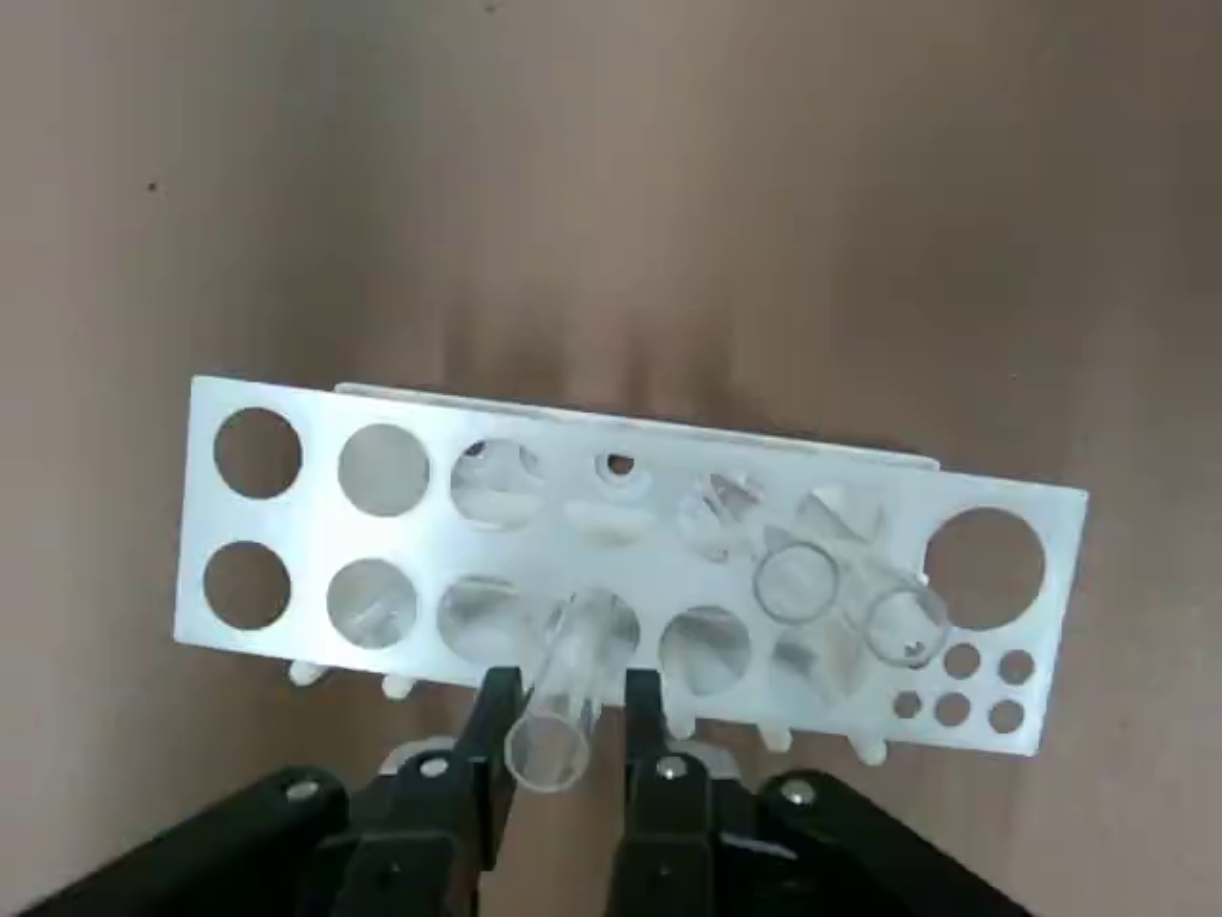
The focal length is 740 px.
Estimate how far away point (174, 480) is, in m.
0.283
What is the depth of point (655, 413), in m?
0.274
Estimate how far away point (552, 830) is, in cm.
29.2
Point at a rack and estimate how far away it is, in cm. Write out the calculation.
Location: (251, 526)
Edge pixels: (184, 514), (1060, 630)
Apparent span = sqrt((1060 - 184)^2 + (630 - 514)^2) = 884 px
Actual span ≈ 22.0 cm
Depth = focal length * actual span / apparent span = 740 * 22.0 / 884 = 18.4 cm
